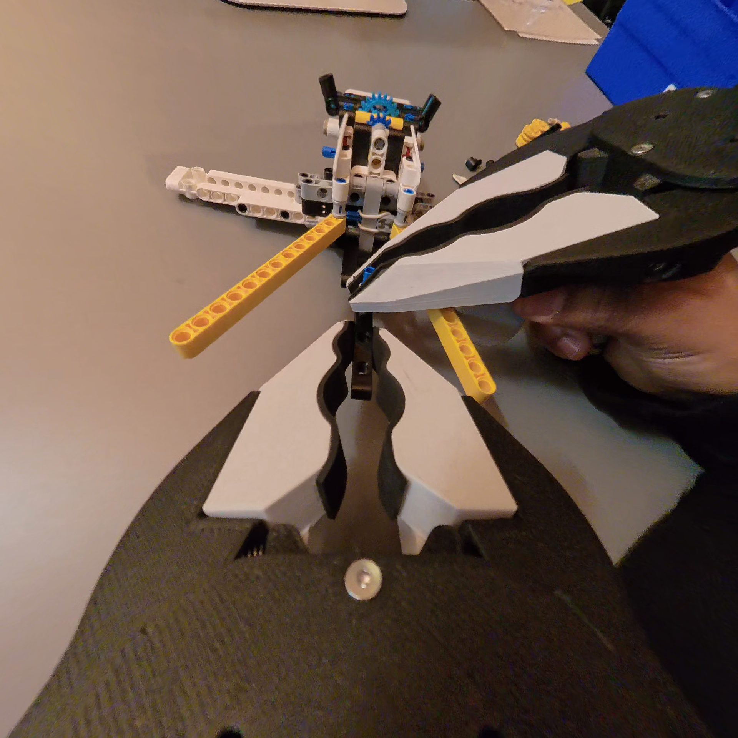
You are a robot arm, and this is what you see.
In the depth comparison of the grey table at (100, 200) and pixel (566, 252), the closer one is pixel (566, 252).
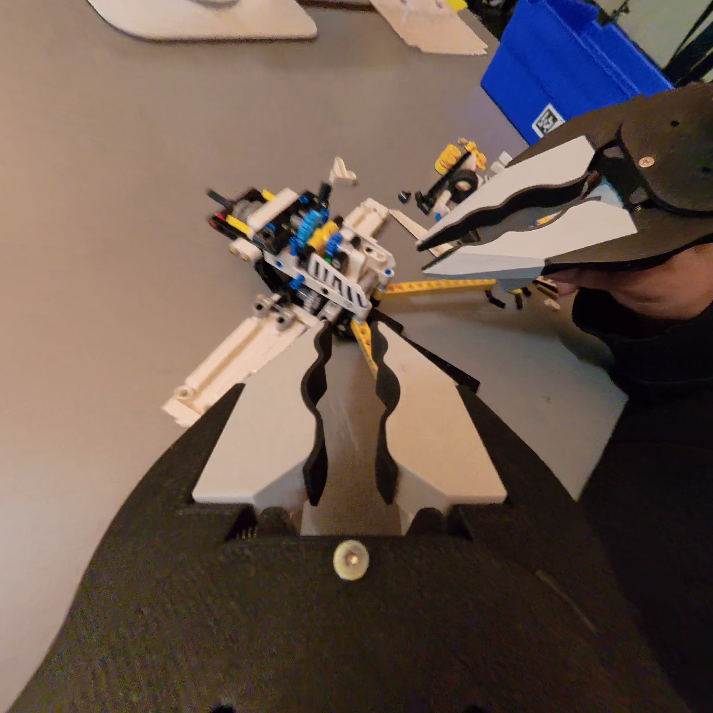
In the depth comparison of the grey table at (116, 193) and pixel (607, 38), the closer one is the grey table at (116, 193).
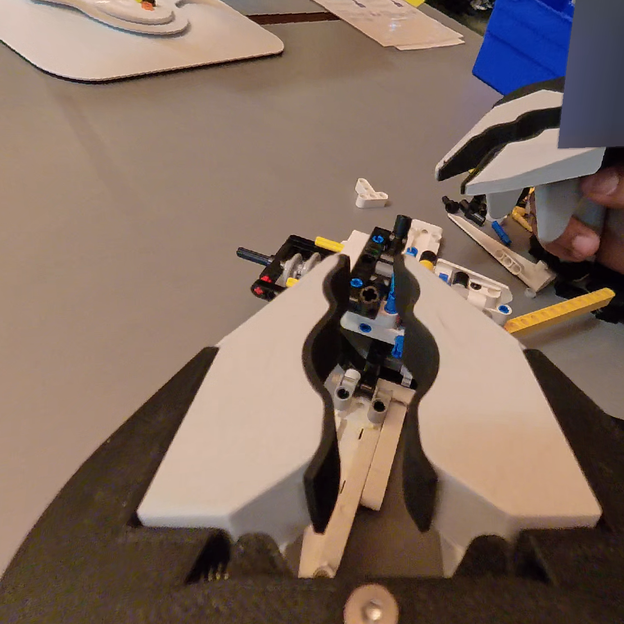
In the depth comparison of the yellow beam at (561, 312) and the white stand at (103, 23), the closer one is the yellow beam.
